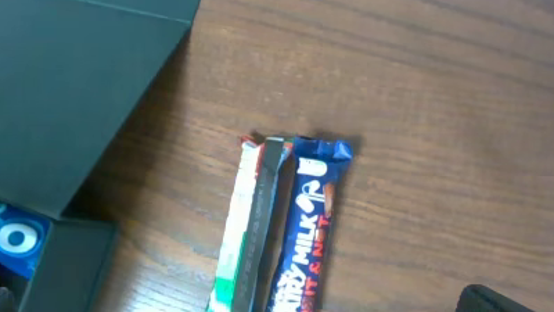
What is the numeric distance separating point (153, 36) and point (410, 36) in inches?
7.53

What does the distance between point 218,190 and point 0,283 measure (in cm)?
18.4

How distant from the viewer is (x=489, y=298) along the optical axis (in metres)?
0.090

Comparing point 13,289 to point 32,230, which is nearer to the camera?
point 32,230

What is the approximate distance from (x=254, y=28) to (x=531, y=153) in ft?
0.683

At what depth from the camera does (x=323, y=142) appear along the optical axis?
0.306 metres

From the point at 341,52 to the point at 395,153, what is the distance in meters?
0.083

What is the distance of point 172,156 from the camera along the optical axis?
0.333 meters

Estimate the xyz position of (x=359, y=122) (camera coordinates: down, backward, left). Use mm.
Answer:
(-23, -322, -56)

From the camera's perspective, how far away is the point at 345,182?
1.035ft

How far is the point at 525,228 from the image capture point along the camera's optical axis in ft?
0.977

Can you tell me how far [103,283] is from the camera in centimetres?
32.1

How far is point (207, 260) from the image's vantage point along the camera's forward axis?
31.6cm

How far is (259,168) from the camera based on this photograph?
29.9 centimetres

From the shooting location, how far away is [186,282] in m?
0.315

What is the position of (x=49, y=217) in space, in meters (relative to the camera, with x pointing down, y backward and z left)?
(0.036, -0.248, 0.133)

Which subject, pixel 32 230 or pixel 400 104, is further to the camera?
pixel 400 104

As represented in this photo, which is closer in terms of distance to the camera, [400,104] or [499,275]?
[499,275]

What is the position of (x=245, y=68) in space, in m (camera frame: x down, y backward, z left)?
(-0.066, -0.340, 0.024)

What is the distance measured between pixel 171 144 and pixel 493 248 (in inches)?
9.03

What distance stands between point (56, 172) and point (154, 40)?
0.131m
